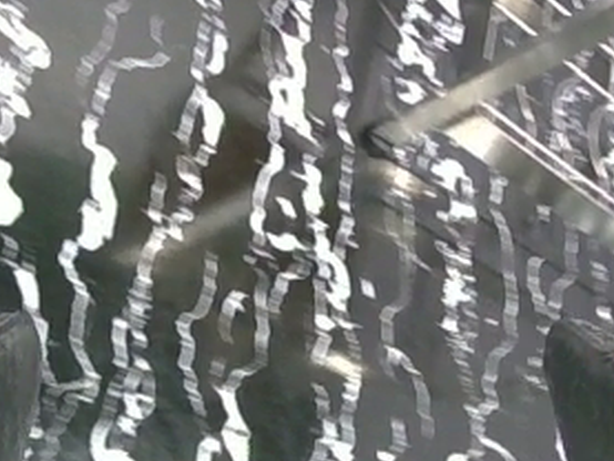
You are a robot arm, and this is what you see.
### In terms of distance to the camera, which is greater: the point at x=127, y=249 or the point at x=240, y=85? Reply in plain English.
Of the point at x=127, y=249 and the point at x=240, y=85, the more remote from the camera is the point at x=240, y=85.

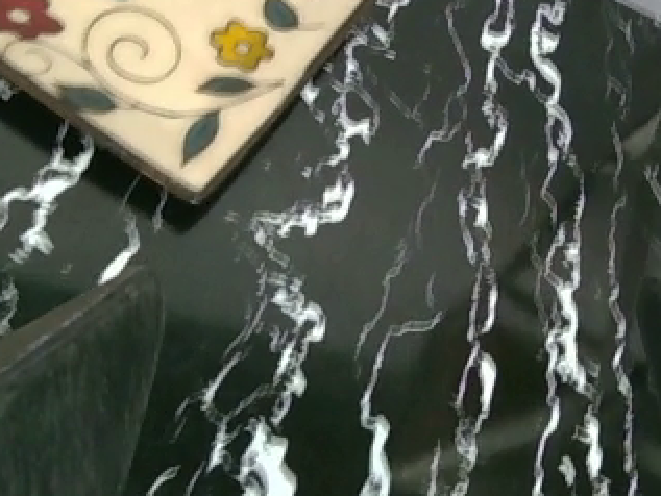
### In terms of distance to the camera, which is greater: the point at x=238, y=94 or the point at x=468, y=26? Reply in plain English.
Of the point at x=238, y=94 and the point at x=468, y=26, the more remote from the camera is the point at x=468, y=26.

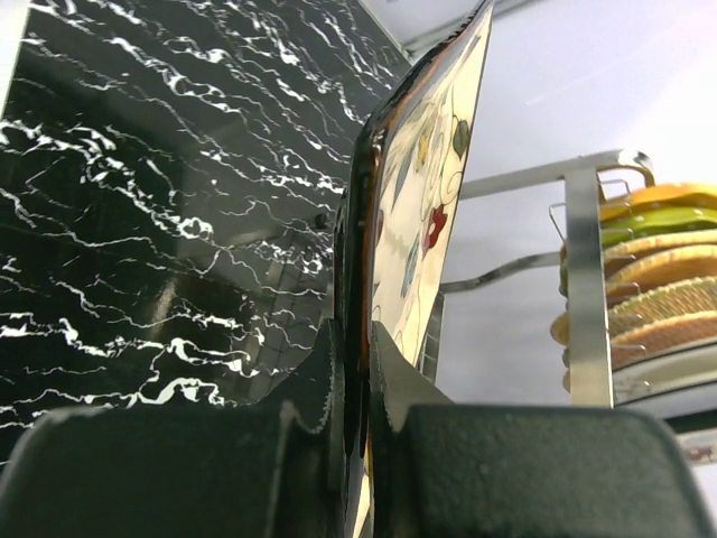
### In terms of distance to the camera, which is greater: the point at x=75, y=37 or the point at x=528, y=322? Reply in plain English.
Of the point at x=75, y=37 and the point at x=528, y=322, the more remote from the camera is the point at x=528, y=322.

